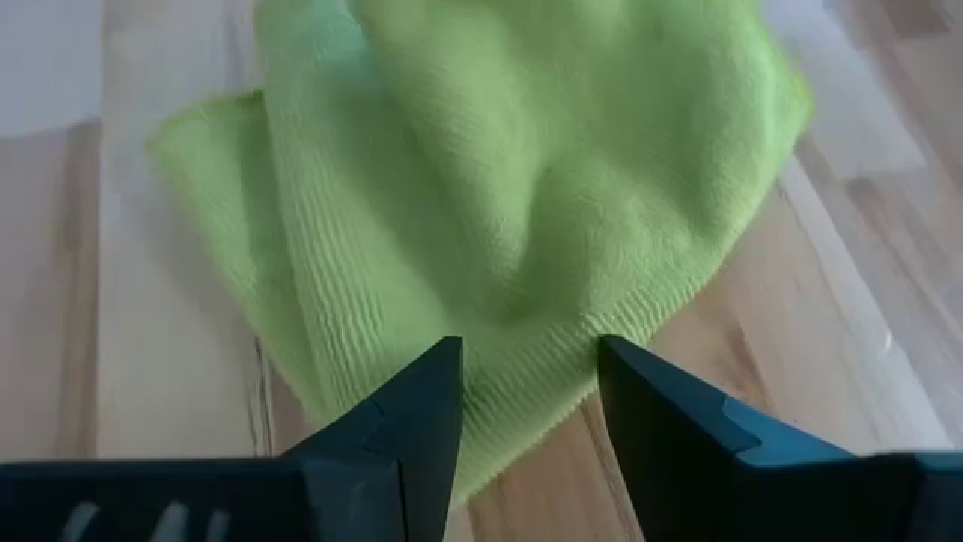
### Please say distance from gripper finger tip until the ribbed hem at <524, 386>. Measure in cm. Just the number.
0.8

